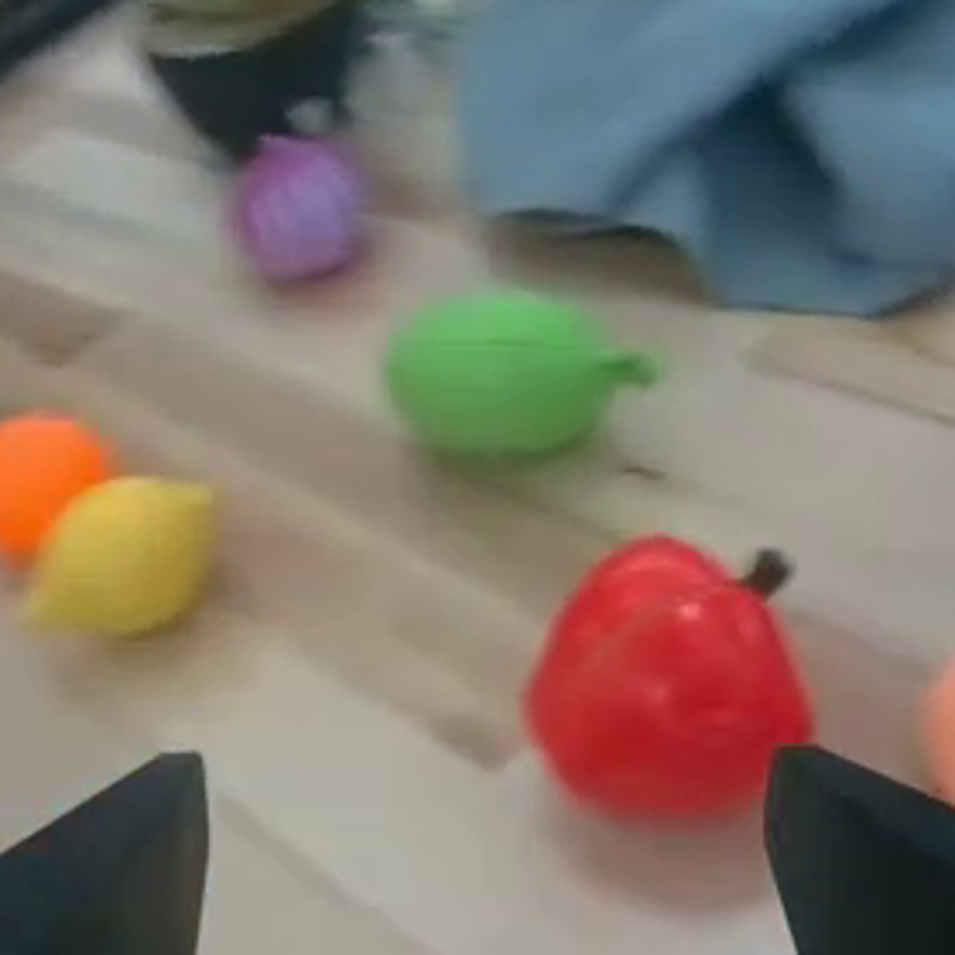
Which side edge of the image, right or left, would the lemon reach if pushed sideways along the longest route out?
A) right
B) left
A
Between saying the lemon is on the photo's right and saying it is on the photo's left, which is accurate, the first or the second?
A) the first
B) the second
B
